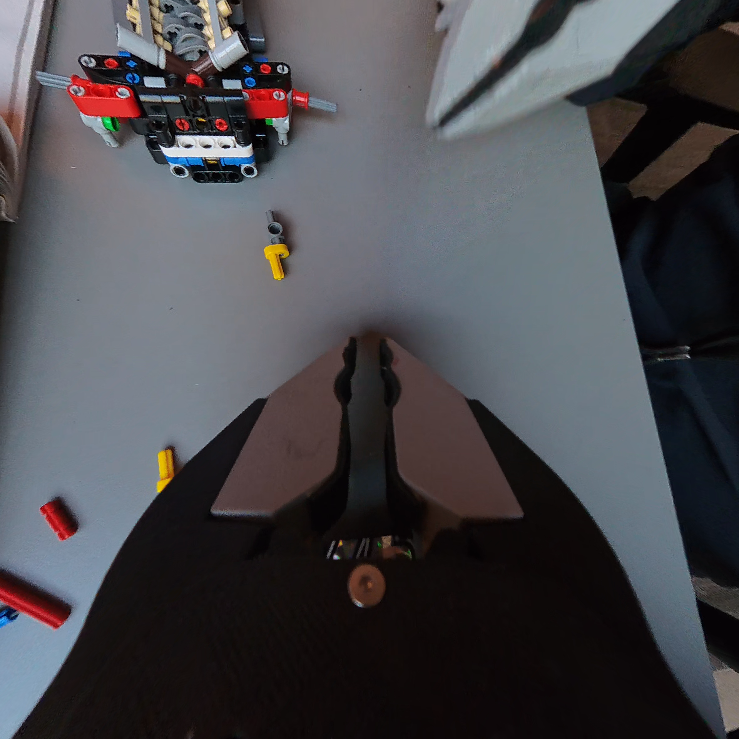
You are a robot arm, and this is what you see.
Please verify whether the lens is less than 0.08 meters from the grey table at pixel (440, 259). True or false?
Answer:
false
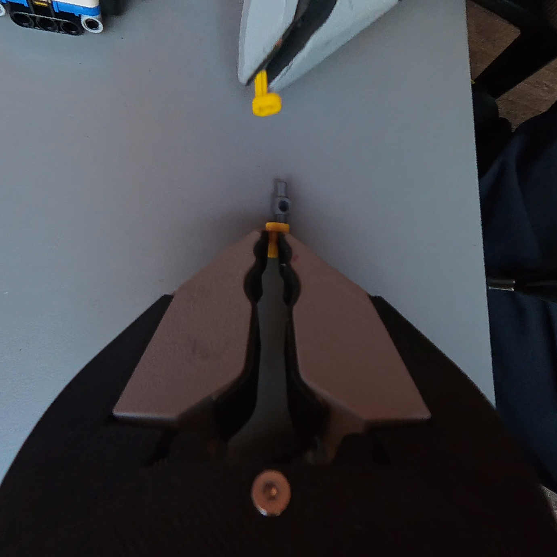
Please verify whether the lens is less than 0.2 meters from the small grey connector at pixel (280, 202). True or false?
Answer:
true
